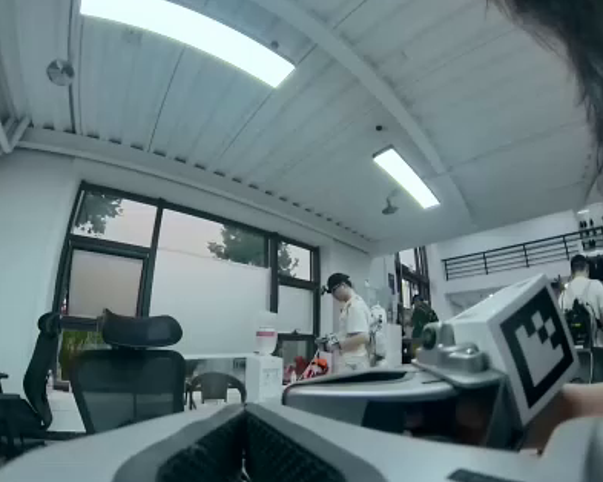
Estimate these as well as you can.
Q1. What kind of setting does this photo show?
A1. It shows the inside of a bright, high-ceilinged workspace with several people in it.

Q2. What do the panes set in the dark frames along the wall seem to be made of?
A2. Glass, partly frosted or covered

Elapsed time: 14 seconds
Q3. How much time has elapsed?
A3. The elapsed time is 14 seconds.

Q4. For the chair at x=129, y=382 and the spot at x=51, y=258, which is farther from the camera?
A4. Probably the spot at x=51, y=258.

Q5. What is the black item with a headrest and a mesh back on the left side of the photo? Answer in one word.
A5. Chair

